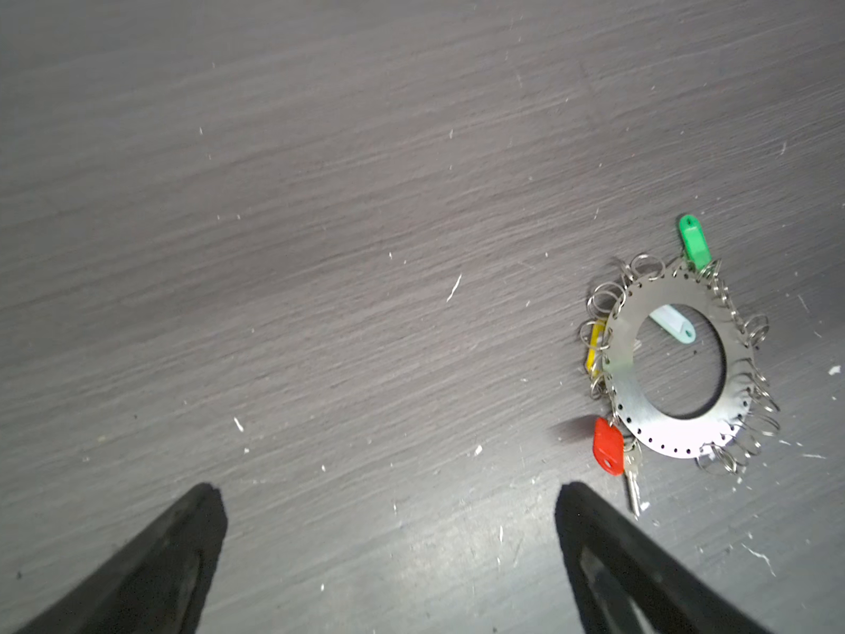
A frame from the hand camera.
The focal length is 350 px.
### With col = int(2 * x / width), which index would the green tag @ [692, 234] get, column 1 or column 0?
column 1

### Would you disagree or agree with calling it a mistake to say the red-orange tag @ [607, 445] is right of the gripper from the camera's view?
disagree

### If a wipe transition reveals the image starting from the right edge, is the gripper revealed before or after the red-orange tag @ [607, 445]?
after

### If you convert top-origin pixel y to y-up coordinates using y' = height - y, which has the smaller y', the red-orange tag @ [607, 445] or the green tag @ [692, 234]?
the red-orange tag

